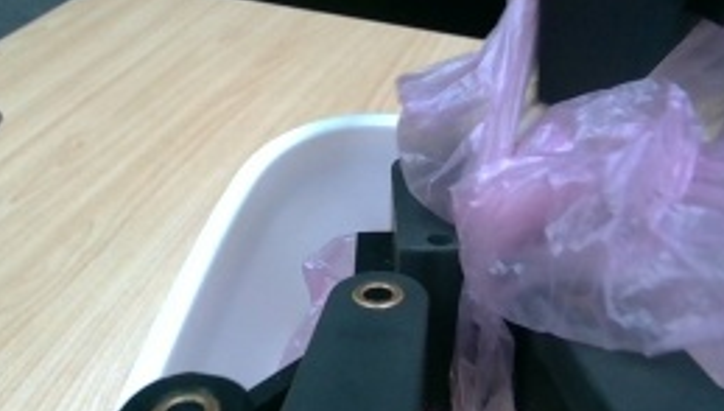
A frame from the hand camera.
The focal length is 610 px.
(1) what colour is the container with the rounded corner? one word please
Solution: white
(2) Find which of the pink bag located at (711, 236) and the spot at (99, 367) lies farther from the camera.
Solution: The spot at (99, 367)
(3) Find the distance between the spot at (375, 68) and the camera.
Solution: 48.6 cm
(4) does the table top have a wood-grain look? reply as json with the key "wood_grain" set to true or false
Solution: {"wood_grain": true}
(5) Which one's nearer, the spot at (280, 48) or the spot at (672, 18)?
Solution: The spot at (672, 18)
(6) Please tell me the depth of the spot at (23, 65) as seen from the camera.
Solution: 51.5 cm
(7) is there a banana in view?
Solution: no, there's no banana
